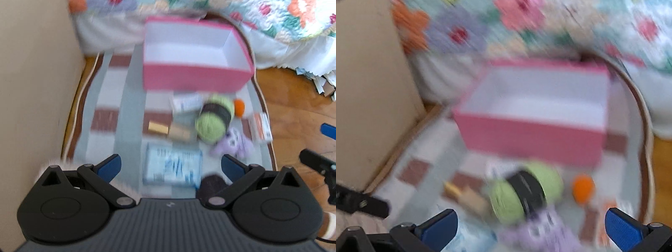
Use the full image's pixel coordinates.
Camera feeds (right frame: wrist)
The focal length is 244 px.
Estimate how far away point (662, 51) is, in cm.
38.5
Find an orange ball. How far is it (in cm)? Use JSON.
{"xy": [583, 188], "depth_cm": 39.5}
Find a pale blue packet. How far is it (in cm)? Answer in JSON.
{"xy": [467, 249], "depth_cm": 34.8}
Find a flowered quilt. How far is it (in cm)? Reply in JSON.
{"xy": [599, 3], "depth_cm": 38.0}
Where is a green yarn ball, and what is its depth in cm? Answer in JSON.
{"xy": [525, 192], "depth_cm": 34.2}
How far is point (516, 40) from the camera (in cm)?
56.6
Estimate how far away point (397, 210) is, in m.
0.417
